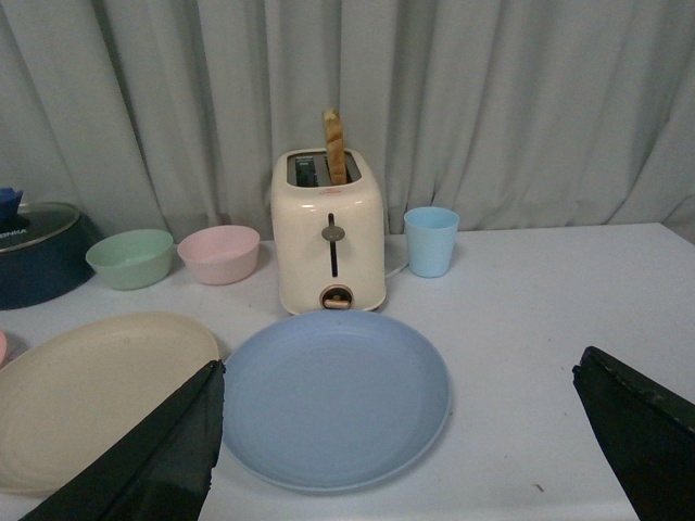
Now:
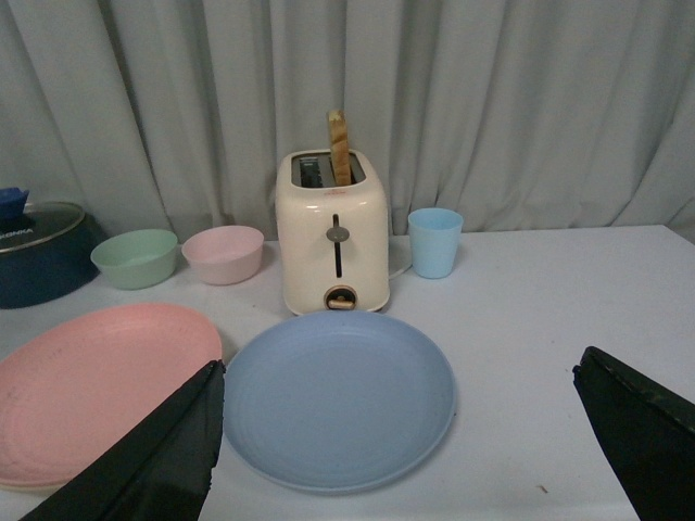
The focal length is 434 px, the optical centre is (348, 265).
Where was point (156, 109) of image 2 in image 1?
[151, 108]
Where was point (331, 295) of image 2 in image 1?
[327, 295]
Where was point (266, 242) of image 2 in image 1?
[262, 241]
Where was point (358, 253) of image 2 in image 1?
[354, 252]
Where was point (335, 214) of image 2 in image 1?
[330, 213]
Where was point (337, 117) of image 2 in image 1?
[332, 116]
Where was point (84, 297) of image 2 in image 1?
[79, 298]
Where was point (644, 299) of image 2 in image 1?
[640, 296]
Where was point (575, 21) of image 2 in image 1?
[570, 19]
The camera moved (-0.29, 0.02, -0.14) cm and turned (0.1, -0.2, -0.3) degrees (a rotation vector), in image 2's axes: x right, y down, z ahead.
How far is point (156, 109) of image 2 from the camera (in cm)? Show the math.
Match in image 1: (151, 108)
Lens distortion: small
Without the rotation = (151, 108) rotated by (-0.1, 0.2, 0.3) degrees = (154, 108)
Disparity in x = 154 - 156 = -2 px, too small to triangulate
Depth by eye: about 60.5 cm
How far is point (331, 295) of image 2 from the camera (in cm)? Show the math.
Match in image 1: (327, 295)
Lens distortion: small
Without the rotation = (327, 295) rotated by (-0.1, 0.2, 0.3) degrees = (328, 296)
Disparity in x = 328 - 331 = -3 px, too small to triangulate
Depth by eye: about 50.7 cm
